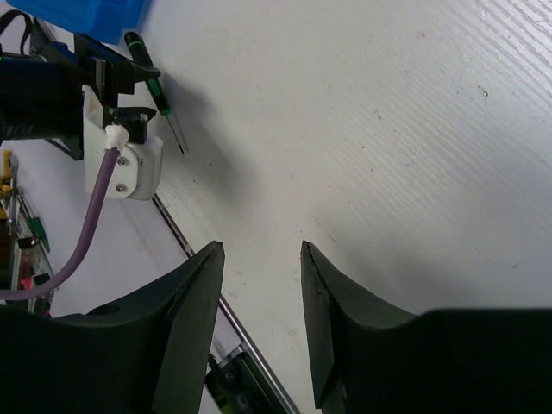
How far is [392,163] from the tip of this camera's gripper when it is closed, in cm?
12.2

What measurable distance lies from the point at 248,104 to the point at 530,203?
0.22 m

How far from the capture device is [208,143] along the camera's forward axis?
337 millimetres

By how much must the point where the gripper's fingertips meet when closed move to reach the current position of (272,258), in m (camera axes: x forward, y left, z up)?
(0.161, -0.002, -0.026)

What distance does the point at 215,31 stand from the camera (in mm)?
303

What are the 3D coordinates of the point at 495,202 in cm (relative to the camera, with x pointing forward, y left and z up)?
(19.0, -12.5, 0.6)

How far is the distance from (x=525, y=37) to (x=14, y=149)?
3.127 feet

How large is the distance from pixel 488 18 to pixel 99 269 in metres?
0.61

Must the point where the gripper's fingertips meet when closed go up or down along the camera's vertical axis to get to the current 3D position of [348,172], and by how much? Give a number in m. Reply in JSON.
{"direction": "up", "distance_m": 0.045}

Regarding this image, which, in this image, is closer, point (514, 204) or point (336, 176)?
point (514, 204)

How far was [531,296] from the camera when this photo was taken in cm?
18.8

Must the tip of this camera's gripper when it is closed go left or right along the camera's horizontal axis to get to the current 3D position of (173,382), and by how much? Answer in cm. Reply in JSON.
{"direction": "left", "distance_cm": 1.8}

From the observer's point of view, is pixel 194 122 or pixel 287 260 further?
pixel 194 122

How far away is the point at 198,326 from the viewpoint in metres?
0.10

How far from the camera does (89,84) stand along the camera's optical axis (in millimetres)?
231

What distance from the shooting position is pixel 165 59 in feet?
1.17

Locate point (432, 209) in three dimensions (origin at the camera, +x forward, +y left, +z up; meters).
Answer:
(0.213, -0.099, 0.002)

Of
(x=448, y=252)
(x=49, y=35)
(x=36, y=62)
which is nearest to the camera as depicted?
(x=448, y=252)

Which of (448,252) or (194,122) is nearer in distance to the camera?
(448,252)

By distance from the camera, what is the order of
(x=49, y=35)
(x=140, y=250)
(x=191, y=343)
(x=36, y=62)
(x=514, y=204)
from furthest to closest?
(x=49, y=35) > (x=140, y=250) > (x=36, y=62) > (x=514, y=204) > (x=191, y=343)

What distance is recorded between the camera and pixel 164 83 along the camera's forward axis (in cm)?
36.4

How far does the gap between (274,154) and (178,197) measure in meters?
0.15

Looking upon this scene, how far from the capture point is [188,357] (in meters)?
0.09

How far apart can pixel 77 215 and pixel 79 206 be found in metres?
0.03

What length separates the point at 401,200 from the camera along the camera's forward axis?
0.738 ft

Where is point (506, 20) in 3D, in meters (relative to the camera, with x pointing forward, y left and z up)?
(0.172, -0.119, 0.099)

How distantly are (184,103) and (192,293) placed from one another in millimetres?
297
